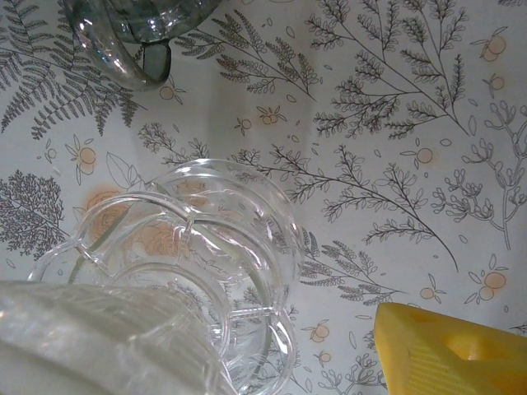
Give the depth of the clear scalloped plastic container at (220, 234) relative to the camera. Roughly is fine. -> 203 mm
